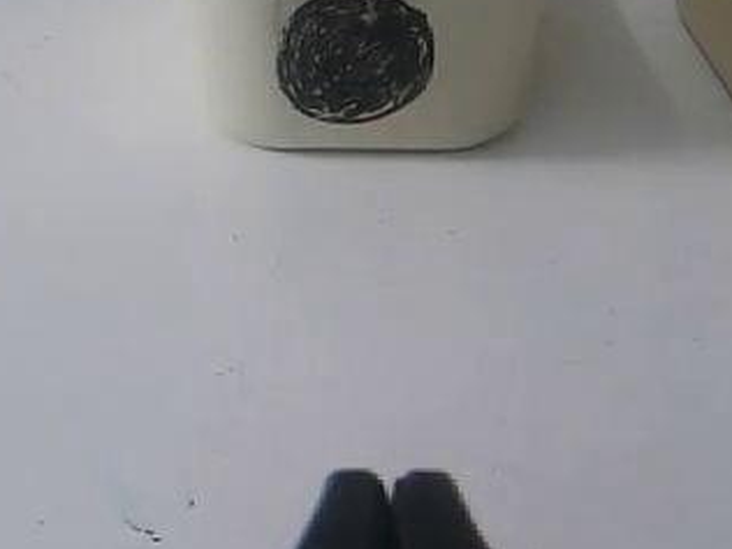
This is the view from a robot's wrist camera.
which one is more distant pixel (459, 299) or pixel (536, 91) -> Pixel (536, 91).
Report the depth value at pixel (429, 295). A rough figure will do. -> Roughly 43 cm.
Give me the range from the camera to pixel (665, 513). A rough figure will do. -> Roughly 35 cm.
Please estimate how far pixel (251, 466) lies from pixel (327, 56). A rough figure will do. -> Roughly 20 cm.
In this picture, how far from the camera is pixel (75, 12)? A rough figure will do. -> Roughly 64 cm.
